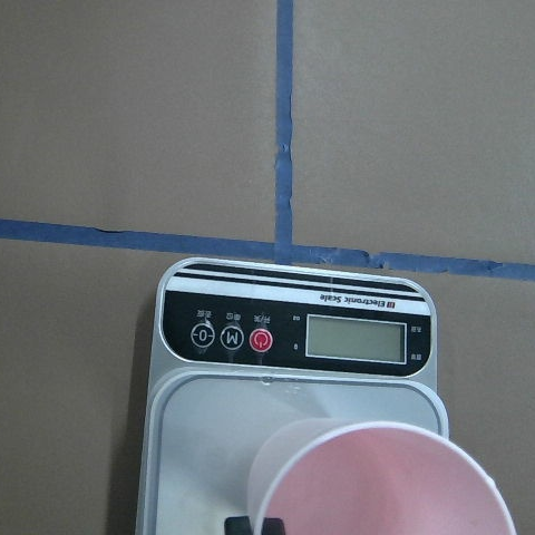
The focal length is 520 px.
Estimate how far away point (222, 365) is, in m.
0.252
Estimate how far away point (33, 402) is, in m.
0.255
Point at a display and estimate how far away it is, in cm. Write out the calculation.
Pixel: (332, 337)
Edges: (307, 335), (405, 342)
Size in pixels = sqrt((405 - 307)**2 + (342 - 335)**2) = 98 px
Real size ~ 5.3 cm
Depth = focal length * real size / size in pixels = 520 * 5.3 / 98 = 28.1 cm
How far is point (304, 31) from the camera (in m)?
0.313
